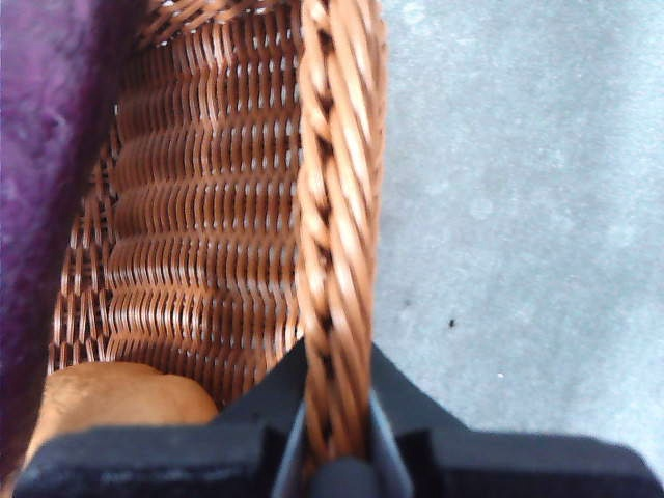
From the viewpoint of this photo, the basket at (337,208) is 91 millimetres away.
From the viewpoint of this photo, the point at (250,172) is 190 millimetres away.
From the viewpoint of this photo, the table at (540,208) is 222 millimetres away.
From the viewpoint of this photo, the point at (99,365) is 191 millimetres away.
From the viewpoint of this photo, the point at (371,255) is 94 millimetres away.
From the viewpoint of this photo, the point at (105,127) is 138 millimetres away.
